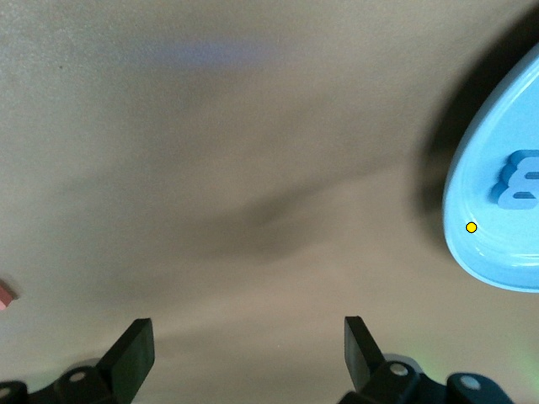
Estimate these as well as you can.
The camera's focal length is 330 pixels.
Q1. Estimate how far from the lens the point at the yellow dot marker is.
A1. 0.197 m

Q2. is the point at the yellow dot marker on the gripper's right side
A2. Yes

